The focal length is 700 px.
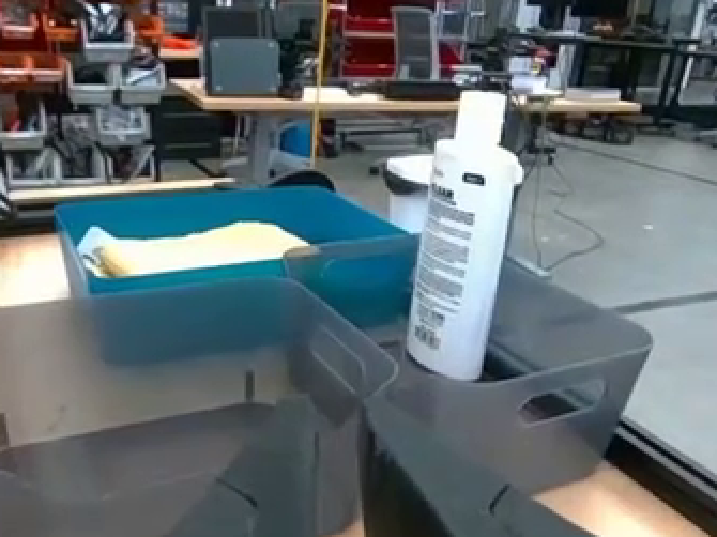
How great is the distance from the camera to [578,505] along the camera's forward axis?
36.3 centimetres

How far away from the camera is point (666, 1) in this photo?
17.907 ft

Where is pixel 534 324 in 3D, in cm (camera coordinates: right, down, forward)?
(10.8, 3.6, 44.7)

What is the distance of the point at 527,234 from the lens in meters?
3.74

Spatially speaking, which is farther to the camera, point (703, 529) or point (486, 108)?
point (486, 108)

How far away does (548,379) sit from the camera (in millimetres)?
329

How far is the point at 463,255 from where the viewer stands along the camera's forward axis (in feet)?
1.45

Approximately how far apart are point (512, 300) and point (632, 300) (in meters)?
2.70

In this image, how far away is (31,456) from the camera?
1.139 ft

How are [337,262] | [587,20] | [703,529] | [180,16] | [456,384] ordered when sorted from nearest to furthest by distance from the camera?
[456,384]
[703,529]
[337,262]
[180,16]
[587,20]

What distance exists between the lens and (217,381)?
1.329 ft

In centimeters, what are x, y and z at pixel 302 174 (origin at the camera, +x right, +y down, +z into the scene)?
(-6.7, -10.8, 81.2)

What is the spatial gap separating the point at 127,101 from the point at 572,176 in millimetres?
3519

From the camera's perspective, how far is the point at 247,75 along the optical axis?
2.39 metres

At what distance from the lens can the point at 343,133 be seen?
495.0 centimetres

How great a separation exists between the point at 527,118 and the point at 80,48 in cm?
168.2

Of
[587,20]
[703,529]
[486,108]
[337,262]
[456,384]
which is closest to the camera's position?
[456,384]

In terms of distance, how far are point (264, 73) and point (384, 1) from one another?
2719 mm

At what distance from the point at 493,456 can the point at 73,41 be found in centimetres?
224.0

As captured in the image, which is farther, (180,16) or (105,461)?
(180,16)

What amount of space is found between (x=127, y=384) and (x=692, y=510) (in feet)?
0.99

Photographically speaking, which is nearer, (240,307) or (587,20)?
(240,307)

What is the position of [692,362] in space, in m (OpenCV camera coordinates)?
(1.124, 0.325, 2.473)
